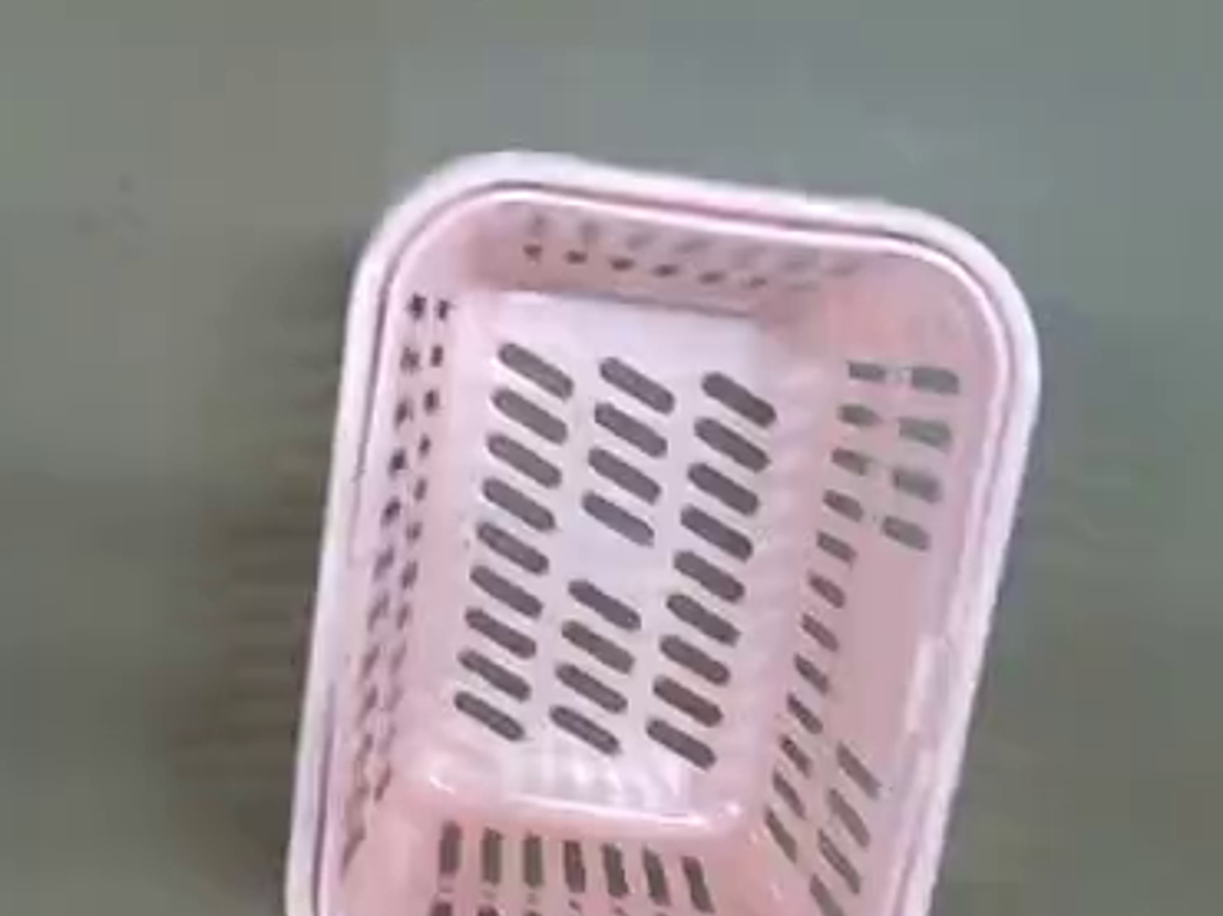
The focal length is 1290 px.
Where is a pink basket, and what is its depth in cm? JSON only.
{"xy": [682, 441], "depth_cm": 52.1}
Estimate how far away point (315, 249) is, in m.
0.510
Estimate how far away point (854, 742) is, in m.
0.442
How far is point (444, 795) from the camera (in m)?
0.550
